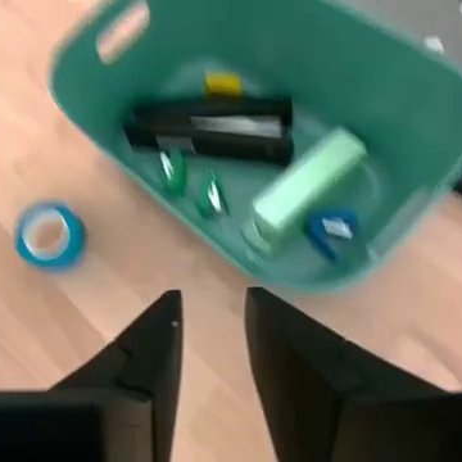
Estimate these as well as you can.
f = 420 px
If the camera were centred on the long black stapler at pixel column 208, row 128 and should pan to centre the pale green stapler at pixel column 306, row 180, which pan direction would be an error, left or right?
left
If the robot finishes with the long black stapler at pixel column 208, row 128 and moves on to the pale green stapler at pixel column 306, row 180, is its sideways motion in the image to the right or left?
right
